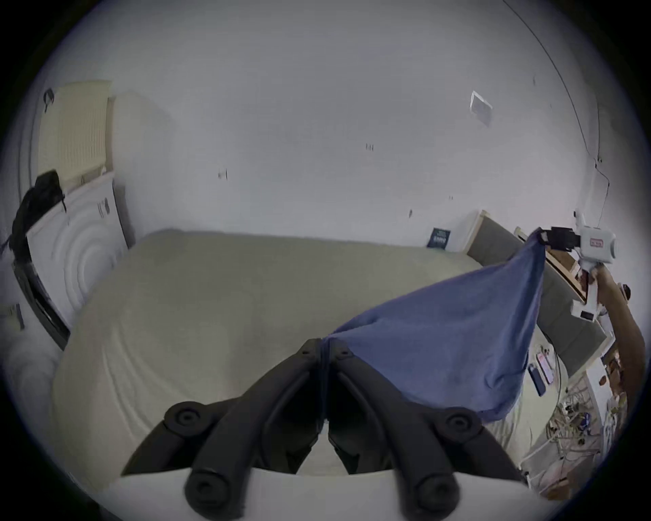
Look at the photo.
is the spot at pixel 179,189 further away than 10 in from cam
Yes
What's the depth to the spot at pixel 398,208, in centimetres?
It's roughly 97.4 cm from the lens.
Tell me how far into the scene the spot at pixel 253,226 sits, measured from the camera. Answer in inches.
About 34.9 in.
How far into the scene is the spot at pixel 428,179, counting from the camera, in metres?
0.896 m or so.
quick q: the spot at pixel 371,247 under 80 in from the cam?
Yes
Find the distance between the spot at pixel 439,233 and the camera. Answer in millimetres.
The spot at pixel 439,233 sits about 1118 mm away.
